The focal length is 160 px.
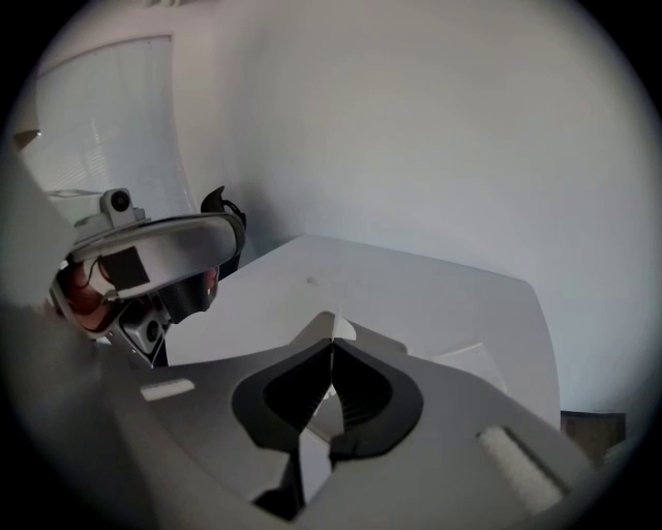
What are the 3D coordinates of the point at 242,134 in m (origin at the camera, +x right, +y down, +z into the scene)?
(-0.440, -0.627, 0.573)

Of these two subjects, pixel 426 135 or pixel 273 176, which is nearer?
pixel 426 135

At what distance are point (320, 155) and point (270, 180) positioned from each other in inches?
12.11

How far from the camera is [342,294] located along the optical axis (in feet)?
1.201

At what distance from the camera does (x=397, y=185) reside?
0.394 meters

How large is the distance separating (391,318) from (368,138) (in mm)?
464

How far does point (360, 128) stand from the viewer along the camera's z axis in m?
0.357

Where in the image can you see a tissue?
[342, 329]

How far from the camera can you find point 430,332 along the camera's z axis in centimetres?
25.0

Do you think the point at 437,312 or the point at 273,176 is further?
the point at 273,176

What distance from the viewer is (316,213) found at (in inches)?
24.49

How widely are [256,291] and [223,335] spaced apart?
0.487 feet

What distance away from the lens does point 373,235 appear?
0.525 m

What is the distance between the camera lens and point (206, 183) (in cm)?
93.9

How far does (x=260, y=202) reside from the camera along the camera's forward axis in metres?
0.770

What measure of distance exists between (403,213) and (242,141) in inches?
32.26

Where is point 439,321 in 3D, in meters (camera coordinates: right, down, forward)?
(0.212, 0.118, 0.264)

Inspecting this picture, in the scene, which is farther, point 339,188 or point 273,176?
point 273,176
